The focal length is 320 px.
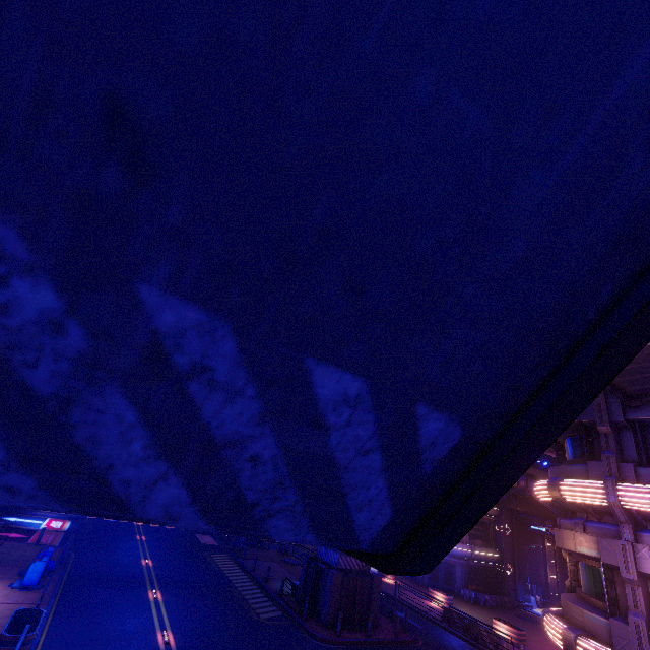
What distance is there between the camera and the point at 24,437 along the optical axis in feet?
2.54

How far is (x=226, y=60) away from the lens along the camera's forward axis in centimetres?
56

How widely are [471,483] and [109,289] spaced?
1309mm

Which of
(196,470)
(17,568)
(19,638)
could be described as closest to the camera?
(196,470)

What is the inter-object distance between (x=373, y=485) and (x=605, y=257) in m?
1.02

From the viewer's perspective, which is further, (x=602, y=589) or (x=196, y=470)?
(x=602, y=589)

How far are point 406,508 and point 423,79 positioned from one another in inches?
52.9

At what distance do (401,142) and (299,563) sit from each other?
39.6 metres

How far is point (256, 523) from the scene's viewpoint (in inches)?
42.9

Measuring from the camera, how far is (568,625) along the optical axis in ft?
38.1

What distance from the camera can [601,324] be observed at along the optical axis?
1.05 metres

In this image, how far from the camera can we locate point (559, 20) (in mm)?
657

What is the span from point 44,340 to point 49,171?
0.35 m

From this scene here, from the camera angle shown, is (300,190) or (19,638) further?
(19,638)

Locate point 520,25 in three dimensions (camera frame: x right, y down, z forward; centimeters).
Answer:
(39, -59, 65)

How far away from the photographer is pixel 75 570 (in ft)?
65.7

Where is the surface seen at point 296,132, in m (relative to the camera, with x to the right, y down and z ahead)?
(-0.06, -0.38, 0.63)

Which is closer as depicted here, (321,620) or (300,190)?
(300,190)

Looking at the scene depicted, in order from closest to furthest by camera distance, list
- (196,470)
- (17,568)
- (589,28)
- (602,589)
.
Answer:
1. (589,28)
2. (196,470)
3. (602,589)
4. (17,568)

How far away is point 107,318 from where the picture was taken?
2.30 feet

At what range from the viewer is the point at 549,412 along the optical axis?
1.09 metres

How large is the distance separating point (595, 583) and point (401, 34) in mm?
17865

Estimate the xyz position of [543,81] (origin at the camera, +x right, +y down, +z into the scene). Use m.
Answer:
(0.47, -0.52, 0.70)
